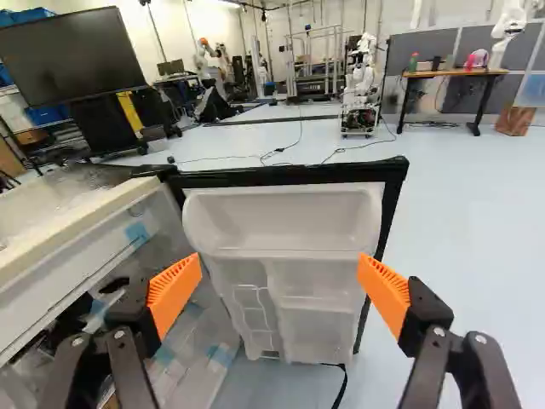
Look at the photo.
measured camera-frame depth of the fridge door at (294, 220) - 43.2 centimetres
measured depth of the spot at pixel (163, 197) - 44.3 centimetres
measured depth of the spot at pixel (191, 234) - 42.1 centimetres
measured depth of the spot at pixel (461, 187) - 168.8 centimetres
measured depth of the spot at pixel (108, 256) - 43.4 centimetres
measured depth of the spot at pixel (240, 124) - 450.2 centimetres
